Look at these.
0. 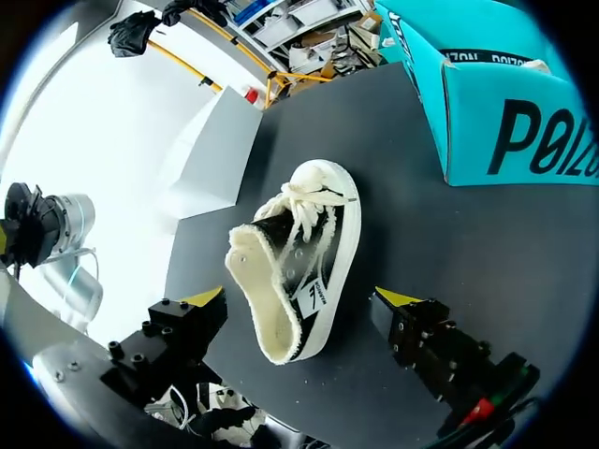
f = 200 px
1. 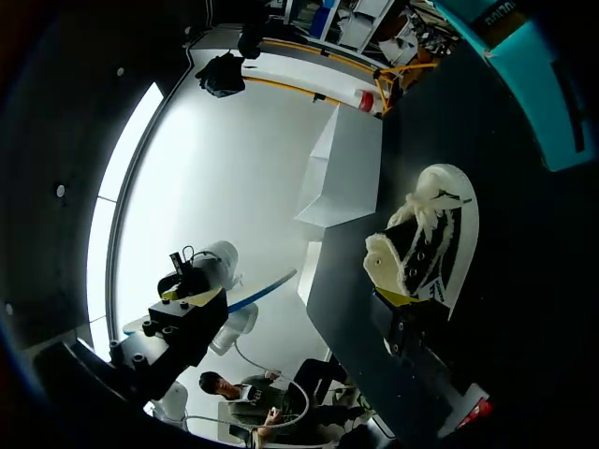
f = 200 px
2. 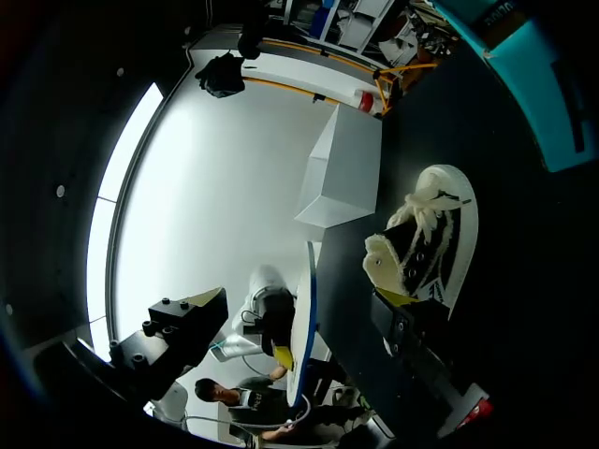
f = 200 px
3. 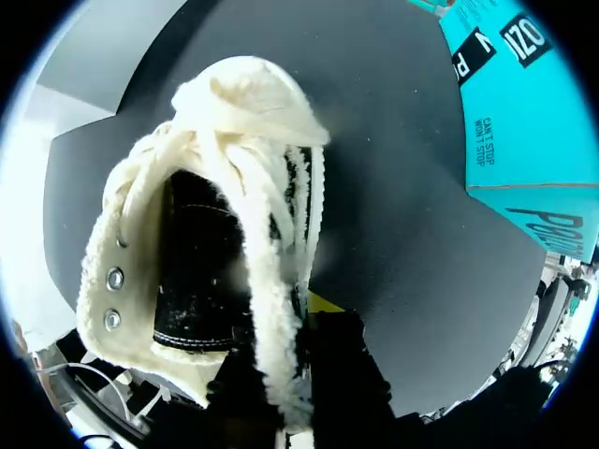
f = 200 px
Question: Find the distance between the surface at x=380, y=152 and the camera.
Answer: 0.136 m

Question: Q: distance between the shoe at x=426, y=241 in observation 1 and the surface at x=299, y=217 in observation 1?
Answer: 0.544 m

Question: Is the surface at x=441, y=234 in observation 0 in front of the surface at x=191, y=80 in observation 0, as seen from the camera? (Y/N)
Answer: Y

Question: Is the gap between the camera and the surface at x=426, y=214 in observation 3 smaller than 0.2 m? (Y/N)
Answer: Y

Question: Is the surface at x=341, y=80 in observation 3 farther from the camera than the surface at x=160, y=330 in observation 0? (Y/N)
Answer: Y

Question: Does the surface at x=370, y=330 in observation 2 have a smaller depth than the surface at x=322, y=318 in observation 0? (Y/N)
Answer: N

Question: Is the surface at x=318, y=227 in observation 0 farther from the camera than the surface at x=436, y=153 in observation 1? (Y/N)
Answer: N

